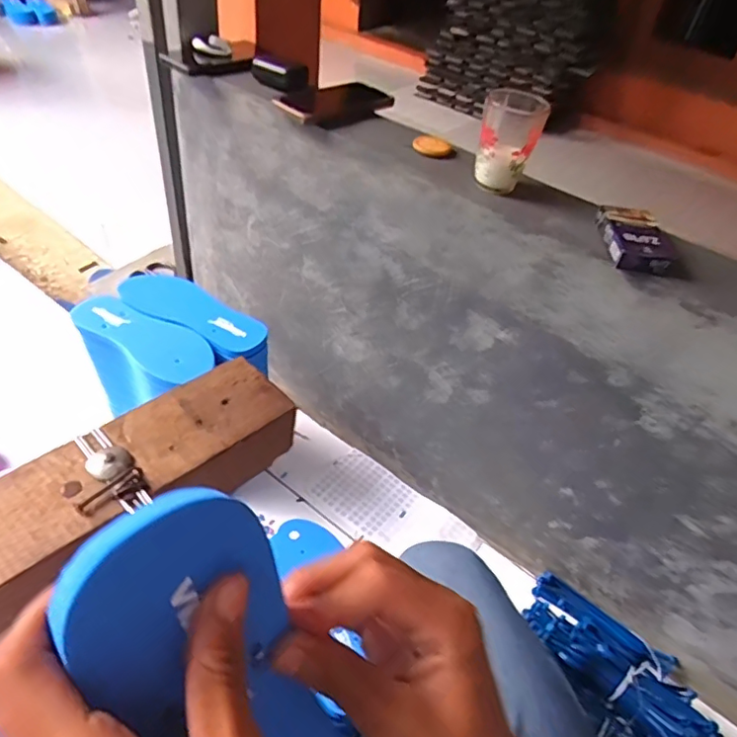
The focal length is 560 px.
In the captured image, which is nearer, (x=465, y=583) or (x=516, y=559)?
(x=465, y=583)

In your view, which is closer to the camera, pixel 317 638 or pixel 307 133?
pixel 317 638

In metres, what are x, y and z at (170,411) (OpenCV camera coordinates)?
(-0.108, 0.023, 0.303)

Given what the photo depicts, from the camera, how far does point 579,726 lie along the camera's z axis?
0.483m

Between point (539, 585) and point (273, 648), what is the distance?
694 mm

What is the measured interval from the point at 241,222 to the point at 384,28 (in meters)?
2.112

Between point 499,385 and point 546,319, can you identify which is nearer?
point 546,319

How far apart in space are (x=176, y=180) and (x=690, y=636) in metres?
1.039

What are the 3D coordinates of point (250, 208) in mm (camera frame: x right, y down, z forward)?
(-183, -247, 862)

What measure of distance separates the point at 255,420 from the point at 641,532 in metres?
0.571

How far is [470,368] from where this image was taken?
0.735m

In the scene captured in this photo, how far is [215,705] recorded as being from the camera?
0.173 m

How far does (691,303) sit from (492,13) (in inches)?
68.14

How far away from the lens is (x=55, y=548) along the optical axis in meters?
0.242

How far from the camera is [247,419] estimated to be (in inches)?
12.06

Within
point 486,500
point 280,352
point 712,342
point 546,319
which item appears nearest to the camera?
point 712,342

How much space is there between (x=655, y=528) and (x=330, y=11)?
2359 mm

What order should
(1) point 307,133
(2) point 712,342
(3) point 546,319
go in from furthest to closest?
(1) point 307,133 → (3) point 546,319 → (2) point 712,342

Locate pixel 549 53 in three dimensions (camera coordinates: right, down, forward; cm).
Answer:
(58.4, -101.4, 179.6)

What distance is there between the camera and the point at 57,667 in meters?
0.160

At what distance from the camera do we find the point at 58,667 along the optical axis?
0.160m

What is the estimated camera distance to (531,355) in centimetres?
66.1

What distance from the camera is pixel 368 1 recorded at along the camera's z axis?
2.490 metres
